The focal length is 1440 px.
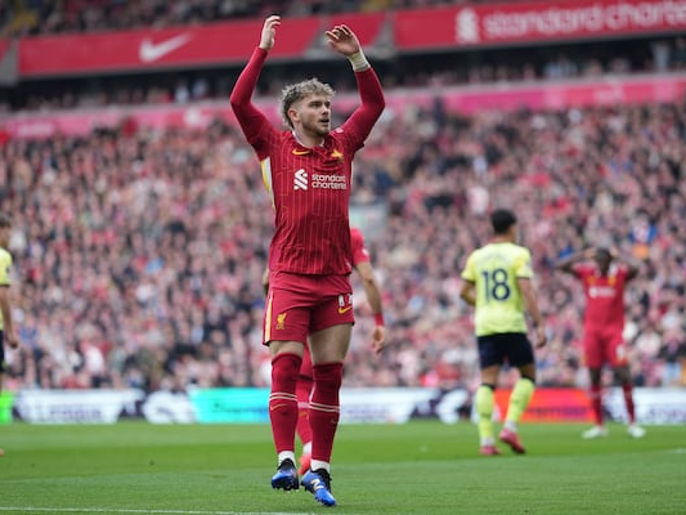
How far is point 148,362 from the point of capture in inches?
1279

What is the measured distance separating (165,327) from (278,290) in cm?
2404

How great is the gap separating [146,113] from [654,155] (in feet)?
55.7

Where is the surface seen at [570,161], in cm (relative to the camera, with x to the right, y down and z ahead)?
(532, -224, 3374)

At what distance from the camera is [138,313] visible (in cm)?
3461

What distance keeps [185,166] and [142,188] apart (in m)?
1.37

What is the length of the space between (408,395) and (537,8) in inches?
590

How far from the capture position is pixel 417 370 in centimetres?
2936

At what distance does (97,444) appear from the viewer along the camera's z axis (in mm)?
18843

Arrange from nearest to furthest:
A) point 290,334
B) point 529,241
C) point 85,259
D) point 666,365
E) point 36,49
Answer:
point 290,334
point 666,365
point 529,241
point 85,259
point 36,49

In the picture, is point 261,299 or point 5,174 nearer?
point 261,299

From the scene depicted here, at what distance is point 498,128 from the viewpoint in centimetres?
3635

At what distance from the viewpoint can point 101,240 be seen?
124 ft

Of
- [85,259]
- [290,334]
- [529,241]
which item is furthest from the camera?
[85,259]

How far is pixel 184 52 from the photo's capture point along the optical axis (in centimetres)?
4302

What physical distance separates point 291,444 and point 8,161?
34173mm

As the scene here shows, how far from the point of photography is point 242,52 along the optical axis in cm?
4225

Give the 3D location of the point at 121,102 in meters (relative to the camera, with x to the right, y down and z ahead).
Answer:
(-6.90, -4.83, 44.84)

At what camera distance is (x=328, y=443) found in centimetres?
966

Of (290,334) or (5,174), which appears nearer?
(290,334)

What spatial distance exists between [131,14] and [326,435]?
36.7m

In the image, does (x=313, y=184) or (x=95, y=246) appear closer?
(x=313, y=184)

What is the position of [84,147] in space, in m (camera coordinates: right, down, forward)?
(-7.58, -3.23, 42.17)
